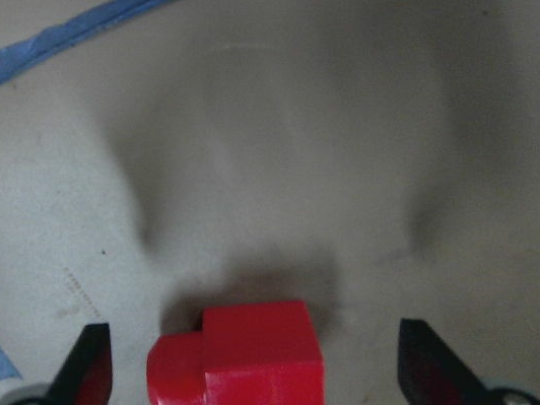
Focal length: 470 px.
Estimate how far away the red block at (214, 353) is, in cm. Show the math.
Physical size ≈ 5.6 cm
Opposite edges: (150, 353), (320, 353)
Apparent size = 320 - 150 = 170 px
Depth = focal length × physical size / apparent size = 470 × 5.6 / 170 = 15.5 cm
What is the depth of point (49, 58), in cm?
14.0
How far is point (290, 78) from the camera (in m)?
0.145
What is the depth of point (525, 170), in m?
0.158
